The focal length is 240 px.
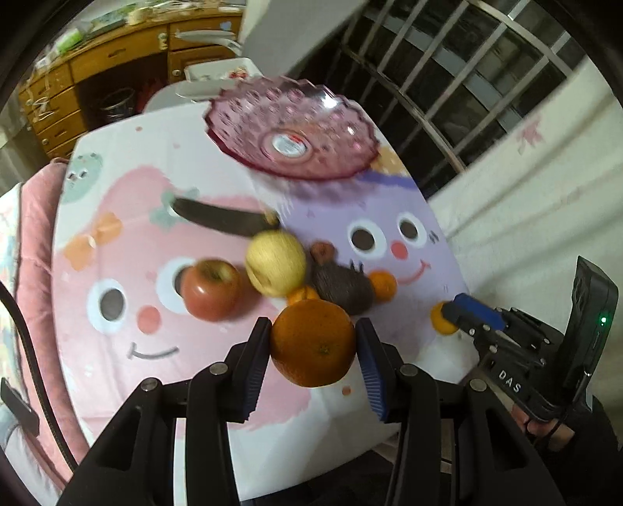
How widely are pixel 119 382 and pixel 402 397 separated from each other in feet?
0.988

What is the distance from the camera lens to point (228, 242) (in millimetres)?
293

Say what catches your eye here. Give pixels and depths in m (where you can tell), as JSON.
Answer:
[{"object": "dark avocado", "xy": [343, 286], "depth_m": 0.264}, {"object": "yellow pear", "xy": [276, 262], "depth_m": 0.227}, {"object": "pink quilt", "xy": [35, 241]}, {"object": "red apple", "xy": [212, 288], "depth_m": 0.215}, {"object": "empty pink glass bowl", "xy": [292, 124]}, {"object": "barred window", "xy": [447, 78]}]

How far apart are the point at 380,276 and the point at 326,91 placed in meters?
0.361

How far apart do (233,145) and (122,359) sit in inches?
12.73

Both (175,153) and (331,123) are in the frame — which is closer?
(175,153)

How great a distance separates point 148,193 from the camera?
0.917ft

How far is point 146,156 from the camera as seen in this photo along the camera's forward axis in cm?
29.7

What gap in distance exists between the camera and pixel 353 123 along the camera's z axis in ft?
1.243

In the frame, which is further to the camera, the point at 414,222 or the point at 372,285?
the point at 414,222

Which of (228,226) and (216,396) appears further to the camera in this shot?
(228,226)

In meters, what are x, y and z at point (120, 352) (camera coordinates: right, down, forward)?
(-0.226, 0.105, 0.204)

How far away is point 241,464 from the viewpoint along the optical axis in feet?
0.659

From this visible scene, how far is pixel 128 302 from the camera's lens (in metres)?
0.228

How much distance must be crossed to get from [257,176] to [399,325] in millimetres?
305

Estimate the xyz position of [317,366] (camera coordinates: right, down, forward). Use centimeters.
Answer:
(0.3, 4.5, 9.9)

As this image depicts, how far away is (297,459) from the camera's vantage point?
8.70 inches

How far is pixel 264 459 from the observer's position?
0.211m
